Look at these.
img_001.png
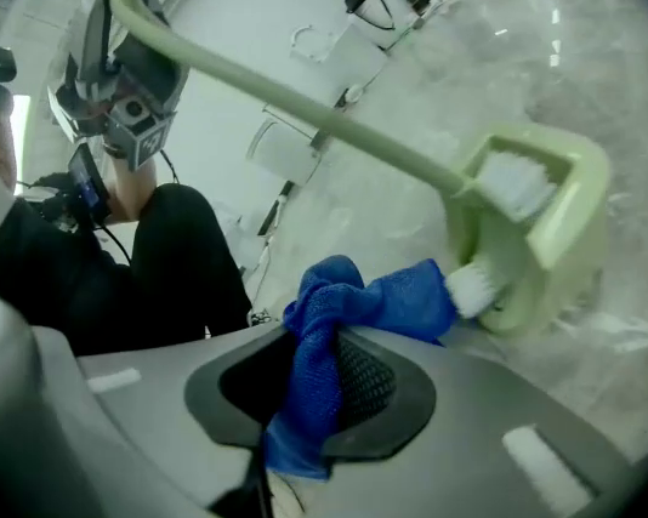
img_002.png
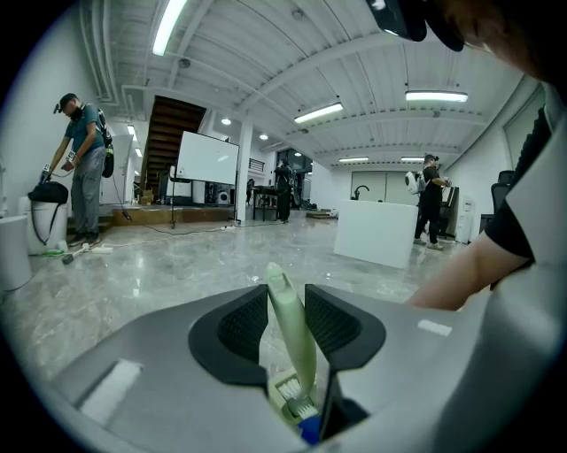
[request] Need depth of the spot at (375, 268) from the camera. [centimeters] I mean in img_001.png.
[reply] 28.9 cm
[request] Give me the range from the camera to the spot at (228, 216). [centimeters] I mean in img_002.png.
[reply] 289.4 cm
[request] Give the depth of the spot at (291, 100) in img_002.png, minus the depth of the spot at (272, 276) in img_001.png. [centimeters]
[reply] 144.3 cm
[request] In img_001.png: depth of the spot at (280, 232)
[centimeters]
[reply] 125.6 cm
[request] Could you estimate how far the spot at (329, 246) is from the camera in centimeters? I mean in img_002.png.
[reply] 154.5 cm
